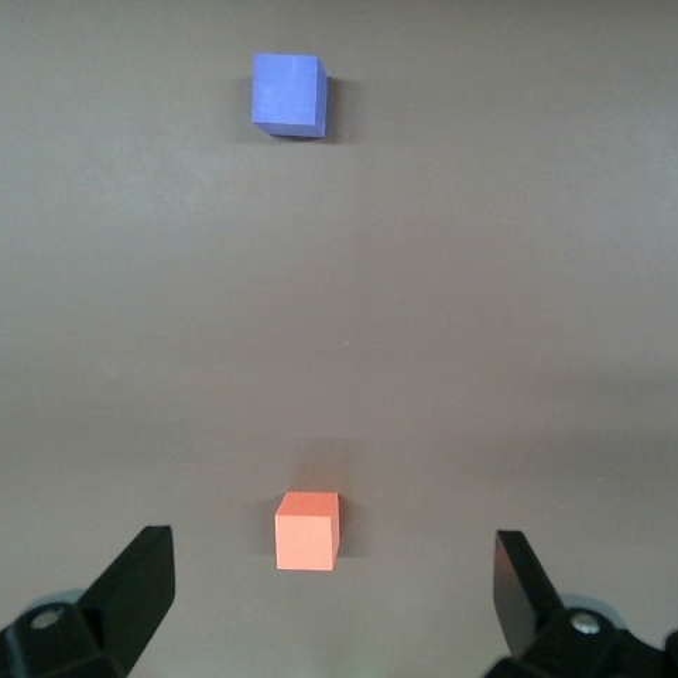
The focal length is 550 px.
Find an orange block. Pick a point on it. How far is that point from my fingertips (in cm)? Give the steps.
Where the fingertips would meet: pixel (339, 540), depth ≈ 16.4 cm
Orange block: pixel (307, 519), depth ≈ 58.0 cm
Ahead = object depth - fingertip depth = 58.0 - 16.4 = 41.6 cm
Right of the fingertips ≈ -6.1 cm
Down from the fingertips ≈ 12.9 cm
Straight-line distance = sqrt(ahead^2 + right^2 + down^2) = sqrt(41.6^2 + (-6.1)^2 + 12.9^2) = 44.0 cm
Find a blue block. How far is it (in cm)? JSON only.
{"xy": [288, 81], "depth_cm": 49.3}
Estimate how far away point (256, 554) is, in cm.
65.2
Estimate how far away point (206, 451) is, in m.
0.630
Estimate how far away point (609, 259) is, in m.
0.567
